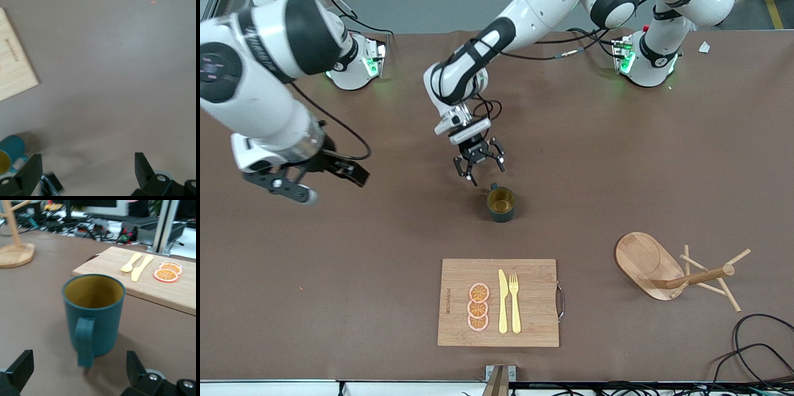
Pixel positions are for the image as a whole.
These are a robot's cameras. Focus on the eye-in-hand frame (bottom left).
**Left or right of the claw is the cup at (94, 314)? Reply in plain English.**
Right, I think.

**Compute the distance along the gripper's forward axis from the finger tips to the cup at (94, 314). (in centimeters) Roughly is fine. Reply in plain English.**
2 centimetres ahead.

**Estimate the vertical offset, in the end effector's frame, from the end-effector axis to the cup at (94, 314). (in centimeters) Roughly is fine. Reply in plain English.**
4 centimetres up relative to the gripper axis.

